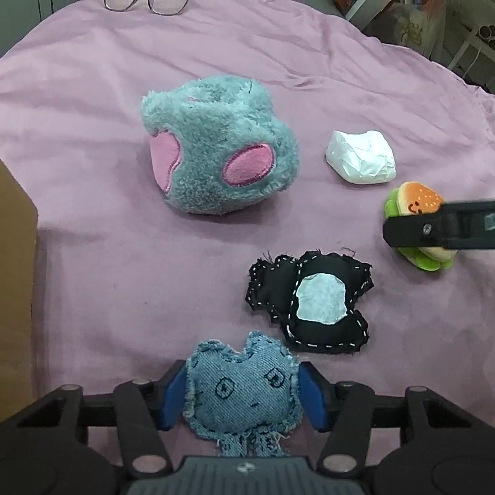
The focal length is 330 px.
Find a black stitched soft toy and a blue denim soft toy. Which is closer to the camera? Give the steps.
Black stitched soft toy: at (314, 305), depth ≈ 16.0 cm
Blue denim soft toy: at (242, 388), depth ≈ 13.6 cm
Comparison: 13.6 < 16.0
Answer: blue denim soft toy
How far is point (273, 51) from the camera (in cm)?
27.1
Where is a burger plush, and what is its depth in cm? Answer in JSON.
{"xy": [416, 204], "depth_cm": 17.7}
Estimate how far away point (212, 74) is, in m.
0.24
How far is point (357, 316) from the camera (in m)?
0.16
